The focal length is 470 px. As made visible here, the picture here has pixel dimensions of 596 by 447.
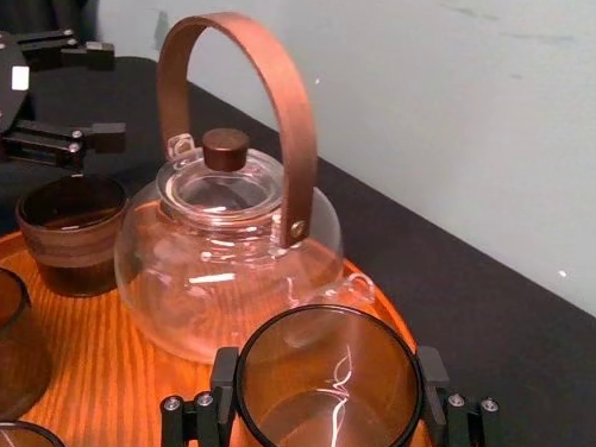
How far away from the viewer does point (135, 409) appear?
0.848 ft

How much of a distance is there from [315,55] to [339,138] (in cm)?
9.2

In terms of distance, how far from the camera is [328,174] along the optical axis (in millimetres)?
502

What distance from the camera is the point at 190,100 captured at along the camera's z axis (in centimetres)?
64.5

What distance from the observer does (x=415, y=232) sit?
1.382 ft

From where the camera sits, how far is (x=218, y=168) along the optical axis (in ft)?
0.873

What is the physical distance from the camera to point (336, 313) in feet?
0.618

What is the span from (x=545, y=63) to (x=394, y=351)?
25.9 centimetres

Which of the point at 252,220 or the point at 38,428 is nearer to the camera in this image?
the point at 38,428

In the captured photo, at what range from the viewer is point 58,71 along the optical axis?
2.272 feet

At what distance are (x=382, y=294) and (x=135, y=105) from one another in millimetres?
445

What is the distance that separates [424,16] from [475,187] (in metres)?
0.151

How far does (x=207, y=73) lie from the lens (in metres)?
0.670

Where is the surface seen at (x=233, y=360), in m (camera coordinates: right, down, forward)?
(-0.023, 0.050, 0.170)

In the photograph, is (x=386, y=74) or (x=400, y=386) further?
(x=386, y=74)

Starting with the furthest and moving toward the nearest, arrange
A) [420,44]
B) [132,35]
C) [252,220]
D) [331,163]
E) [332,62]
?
1. [132,35]
2. [331,163]
3. [332,62]
4. [420,44]
5. [252,220]

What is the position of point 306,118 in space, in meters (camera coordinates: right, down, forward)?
(0.004, -0.049, 0.218)

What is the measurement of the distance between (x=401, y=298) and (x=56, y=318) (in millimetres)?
239

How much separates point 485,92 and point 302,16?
22.3cm

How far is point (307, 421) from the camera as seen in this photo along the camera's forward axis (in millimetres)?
193

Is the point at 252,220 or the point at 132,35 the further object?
the point at 132,35

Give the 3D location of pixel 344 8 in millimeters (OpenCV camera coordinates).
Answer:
(45, -207, 448)

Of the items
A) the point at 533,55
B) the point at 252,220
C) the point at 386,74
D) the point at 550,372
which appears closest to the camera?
the point at 252,220
